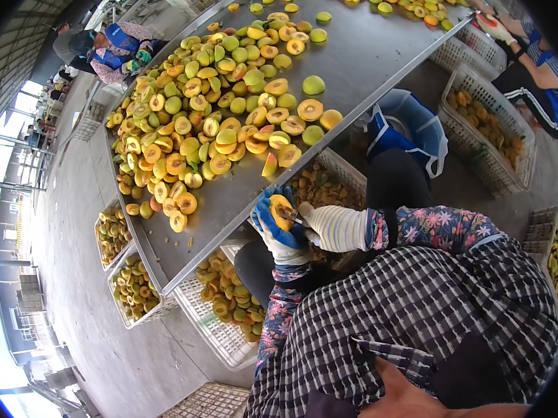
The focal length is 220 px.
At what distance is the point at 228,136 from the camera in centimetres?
55.7

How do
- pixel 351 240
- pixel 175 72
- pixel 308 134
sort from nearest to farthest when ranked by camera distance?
pixel 351 240 < pixel 308 134 < pixel 175 72

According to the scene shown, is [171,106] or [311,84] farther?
[171,106]

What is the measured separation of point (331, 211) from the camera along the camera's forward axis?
0.362 meters

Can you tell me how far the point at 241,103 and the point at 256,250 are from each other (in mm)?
440

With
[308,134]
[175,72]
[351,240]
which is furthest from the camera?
[175,72]

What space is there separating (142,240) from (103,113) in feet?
8.599

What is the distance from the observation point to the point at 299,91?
0.585 metres

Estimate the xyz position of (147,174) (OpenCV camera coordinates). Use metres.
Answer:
(-0.489, -0.132, 0.693)

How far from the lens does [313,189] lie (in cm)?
92.1

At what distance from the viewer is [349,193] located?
33.01 inches

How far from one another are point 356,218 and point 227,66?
0.622 m

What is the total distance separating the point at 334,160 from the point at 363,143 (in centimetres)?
24.9

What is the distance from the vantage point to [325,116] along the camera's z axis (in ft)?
1.670

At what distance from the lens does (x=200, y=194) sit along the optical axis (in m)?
0.649

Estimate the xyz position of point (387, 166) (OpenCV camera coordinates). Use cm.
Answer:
(23.1, -9.1, 41.0)

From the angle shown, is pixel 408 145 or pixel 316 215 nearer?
pixel 316 215

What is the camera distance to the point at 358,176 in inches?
25.29

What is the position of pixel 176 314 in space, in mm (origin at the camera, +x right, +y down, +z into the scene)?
(-645, 669, 1128)

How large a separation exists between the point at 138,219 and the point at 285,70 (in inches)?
30.84

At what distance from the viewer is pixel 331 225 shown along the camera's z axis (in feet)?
1.134

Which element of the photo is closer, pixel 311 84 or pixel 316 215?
pixel 316 215

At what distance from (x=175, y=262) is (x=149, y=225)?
19.7 cm
